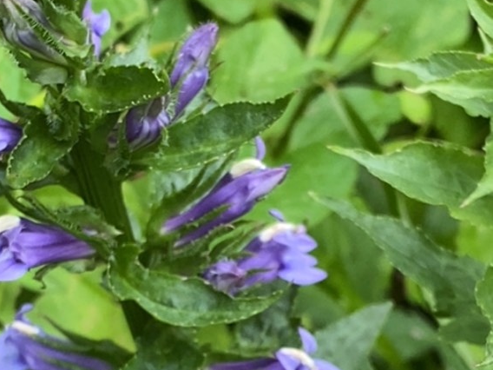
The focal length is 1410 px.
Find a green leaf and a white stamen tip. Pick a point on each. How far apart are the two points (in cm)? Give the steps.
Green leaf: pixel (178, 294), depth ≈ 22.8 cm
White stamen tip: pixel (301, 358), depth ≈ 24.3 cm
Gap in the image plane ≈ 2.4 cm
Depth gap = 24.3 - 22.8 = 1.5 cm
Straight-line distance = sqrt(gap in the image plane^2 + depth gap^2) = sqrt(2.4^2 + 1.5^2) = 2.8 cm
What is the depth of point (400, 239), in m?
0.26
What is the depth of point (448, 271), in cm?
25.6
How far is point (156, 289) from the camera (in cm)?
22.8
